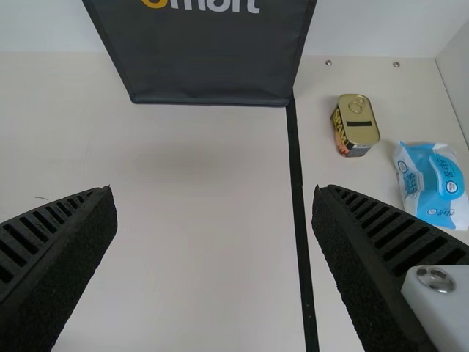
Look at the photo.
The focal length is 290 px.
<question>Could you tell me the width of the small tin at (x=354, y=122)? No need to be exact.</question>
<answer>7 cm</answer>
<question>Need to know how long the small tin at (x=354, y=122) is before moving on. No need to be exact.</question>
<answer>11 cm</answer>
